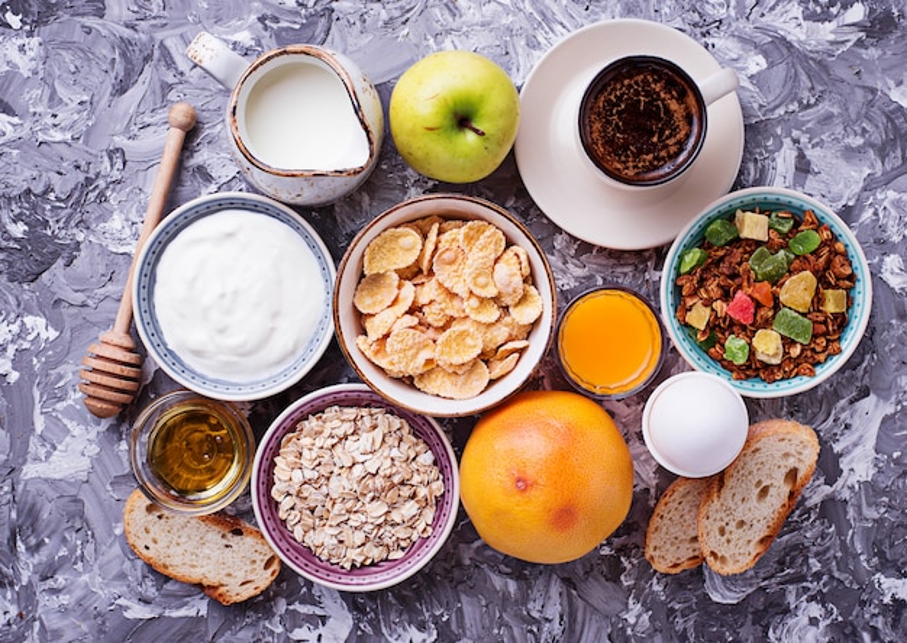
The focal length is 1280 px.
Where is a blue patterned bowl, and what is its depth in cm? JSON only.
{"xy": [767, 204], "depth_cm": 72.5}
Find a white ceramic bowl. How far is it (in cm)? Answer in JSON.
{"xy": [354, 319], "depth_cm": 69.8}
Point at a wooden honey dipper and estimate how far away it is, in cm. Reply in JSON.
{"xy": [119, 343], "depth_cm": 72.6}
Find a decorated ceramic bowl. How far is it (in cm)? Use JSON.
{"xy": [446, 307], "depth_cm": 69.7}
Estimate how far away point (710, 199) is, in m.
0.721
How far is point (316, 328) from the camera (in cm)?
71.5
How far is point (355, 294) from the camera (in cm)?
69.7
